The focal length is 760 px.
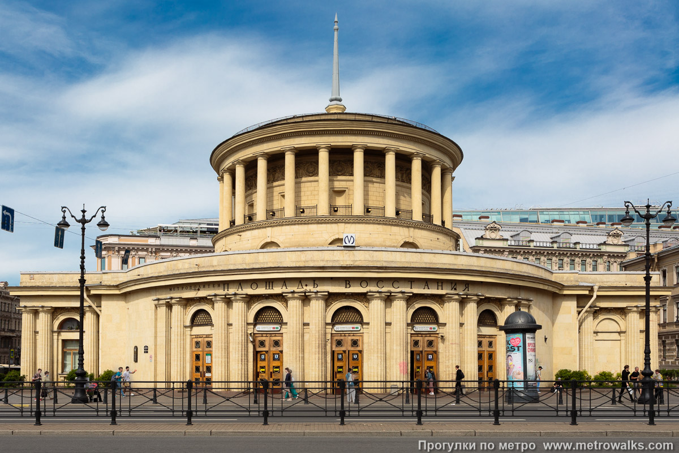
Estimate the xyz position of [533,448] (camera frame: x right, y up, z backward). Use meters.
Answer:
(4.48, -5.11, -17.45)

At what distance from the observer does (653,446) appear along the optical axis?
17828 mm

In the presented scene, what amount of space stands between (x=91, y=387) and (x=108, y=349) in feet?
59.2

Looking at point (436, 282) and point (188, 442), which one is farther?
point (436, 282)

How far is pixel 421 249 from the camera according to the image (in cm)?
3769

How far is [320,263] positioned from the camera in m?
36.9

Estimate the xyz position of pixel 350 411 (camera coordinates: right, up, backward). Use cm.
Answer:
(37, -613, -2514)

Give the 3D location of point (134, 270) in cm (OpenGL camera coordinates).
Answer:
(-1202, -261, -4453)

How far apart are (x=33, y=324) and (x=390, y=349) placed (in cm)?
2529

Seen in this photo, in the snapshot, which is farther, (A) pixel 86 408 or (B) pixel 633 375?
(B) pixel 633 375

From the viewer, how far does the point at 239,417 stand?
24.8 m

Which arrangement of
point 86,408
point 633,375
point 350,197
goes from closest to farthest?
1. point 86,408
2. point 633,375
3. point 350,197

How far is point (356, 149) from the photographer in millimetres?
45844

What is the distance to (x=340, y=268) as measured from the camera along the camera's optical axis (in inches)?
1442

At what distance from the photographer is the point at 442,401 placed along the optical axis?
29.2m

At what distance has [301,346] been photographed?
1447 inches

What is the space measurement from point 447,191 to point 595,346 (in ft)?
45.4

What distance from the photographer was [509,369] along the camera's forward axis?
3241cm

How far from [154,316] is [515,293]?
19.8m

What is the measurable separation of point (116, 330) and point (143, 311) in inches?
154

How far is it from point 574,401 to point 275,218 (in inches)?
1029

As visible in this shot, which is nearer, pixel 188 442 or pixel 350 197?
pixel 188 442

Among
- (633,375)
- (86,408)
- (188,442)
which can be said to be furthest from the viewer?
(633,375)
